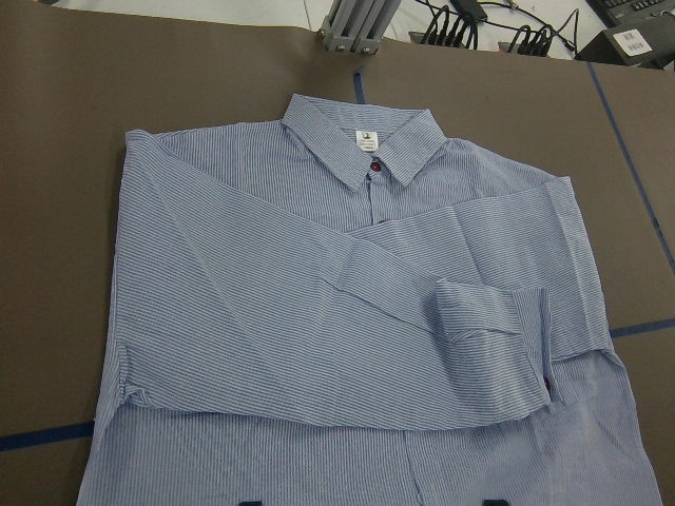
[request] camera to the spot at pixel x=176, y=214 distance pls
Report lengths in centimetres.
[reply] Roughly 44.0 centimetres.
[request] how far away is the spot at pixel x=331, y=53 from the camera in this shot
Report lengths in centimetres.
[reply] That's 57.3 centimetres.
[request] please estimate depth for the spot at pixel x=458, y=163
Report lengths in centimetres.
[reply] Somewhere near 57.5 centimetres.
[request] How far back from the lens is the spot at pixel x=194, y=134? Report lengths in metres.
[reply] Around 0.477 metres.
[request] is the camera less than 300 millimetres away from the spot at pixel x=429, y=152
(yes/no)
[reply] No
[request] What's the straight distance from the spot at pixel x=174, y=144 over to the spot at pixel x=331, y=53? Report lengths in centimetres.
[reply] My estimate is 22.5 centimetres.
